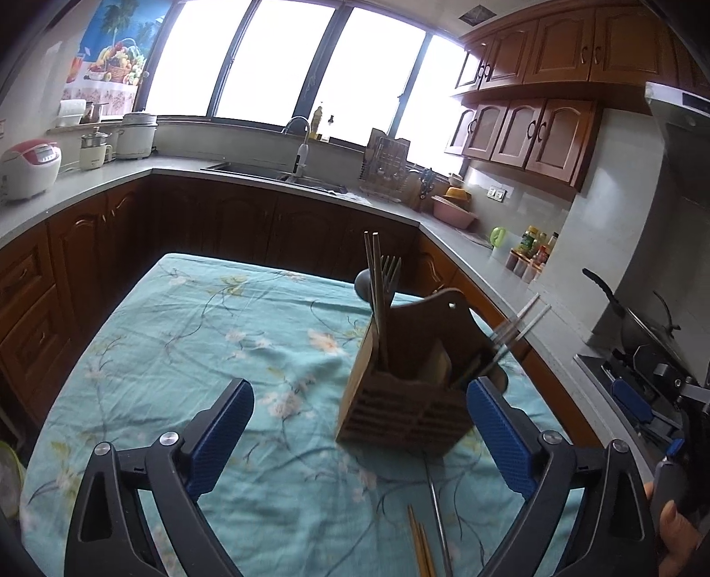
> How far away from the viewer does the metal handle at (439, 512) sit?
The camera is 0.232 metres from the metal handle at (439, 512).
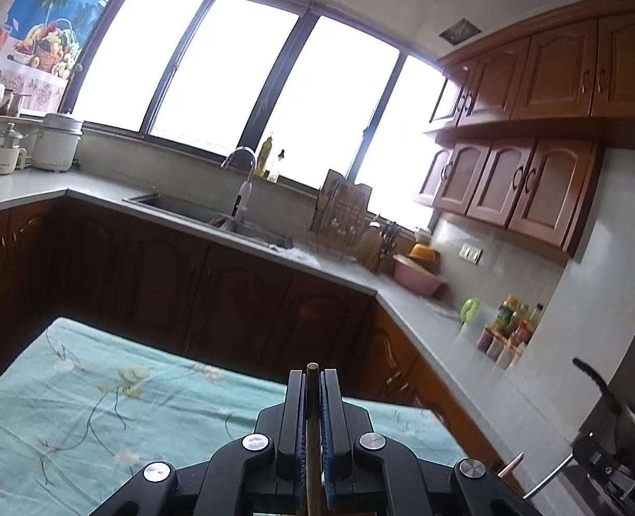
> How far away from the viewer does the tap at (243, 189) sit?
The camera is 1.665 metres from the tap at (243, 189).
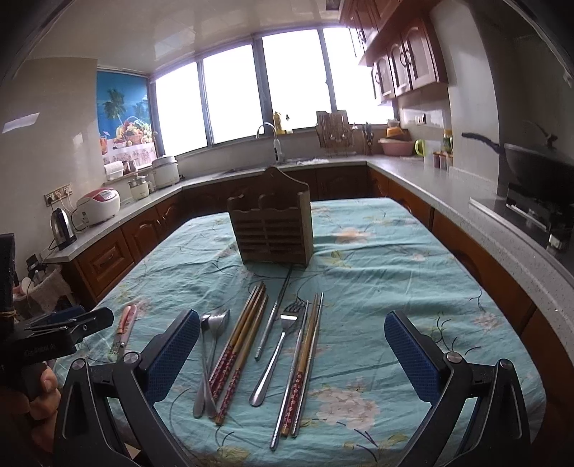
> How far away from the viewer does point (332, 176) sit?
The camera is 1.358 metres from point (332, 176).
